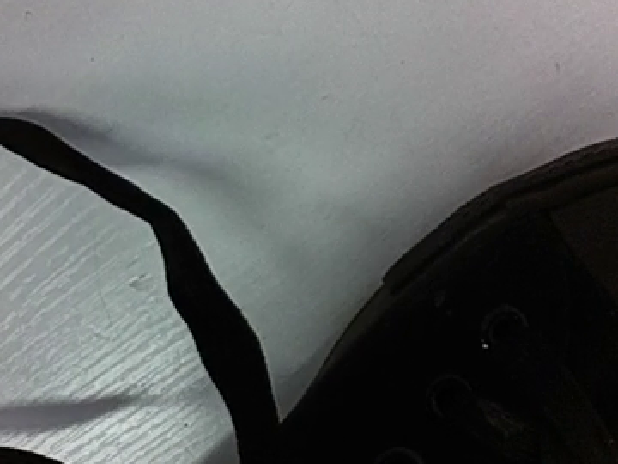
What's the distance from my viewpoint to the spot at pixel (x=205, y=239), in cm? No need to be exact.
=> 15
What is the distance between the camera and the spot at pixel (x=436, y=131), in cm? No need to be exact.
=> 15
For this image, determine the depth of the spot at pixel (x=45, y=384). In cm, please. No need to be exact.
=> 14
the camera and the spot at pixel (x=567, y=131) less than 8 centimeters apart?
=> No
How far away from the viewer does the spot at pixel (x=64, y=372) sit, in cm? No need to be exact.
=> 14
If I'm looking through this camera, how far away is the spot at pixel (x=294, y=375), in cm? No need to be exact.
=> 15
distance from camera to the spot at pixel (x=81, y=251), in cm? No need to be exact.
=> 14
